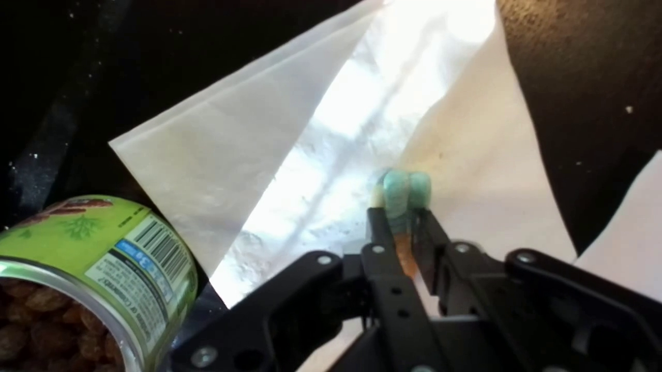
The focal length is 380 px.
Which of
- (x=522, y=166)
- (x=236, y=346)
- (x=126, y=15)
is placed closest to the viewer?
(x=236, y=346)

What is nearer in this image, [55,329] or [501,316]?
[501,316]

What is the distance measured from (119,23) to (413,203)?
0.474 ft

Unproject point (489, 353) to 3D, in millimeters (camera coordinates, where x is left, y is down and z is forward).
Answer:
(-35, 37, 85)

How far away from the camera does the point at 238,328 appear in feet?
0.30

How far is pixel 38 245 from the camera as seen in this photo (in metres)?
0.13

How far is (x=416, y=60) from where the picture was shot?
15.9 cm

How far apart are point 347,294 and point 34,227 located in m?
0.12

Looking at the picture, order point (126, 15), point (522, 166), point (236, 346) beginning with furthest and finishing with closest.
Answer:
point (522, 166) → point (126, 15) → point (236, 346)

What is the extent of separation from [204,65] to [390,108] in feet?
0.27

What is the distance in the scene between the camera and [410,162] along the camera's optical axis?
6.87 inches

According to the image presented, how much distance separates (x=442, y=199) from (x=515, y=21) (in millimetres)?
81

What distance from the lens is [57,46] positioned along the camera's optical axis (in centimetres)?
15.6

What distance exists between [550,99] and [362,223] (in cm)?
10.0

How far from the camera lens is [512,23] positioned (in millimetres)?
155

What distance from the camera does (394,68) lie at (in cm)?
16.0

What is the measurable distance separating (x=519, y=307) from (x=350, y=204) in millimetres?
100

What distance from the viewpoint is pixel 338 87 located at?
0.16 m

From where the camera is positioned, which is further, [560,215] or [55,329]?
[560,215]

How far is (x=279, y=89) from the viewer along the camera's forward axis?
0.16 meters

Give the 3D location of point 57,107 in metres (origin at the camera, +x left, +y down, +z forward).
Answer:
(0.120, -0.035, 0.165)

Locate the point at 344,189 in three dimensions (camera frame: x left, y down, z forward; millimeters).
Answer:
(-5, 1, 179)

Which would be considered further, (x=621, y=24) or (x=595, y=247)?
(x=595, y=247)
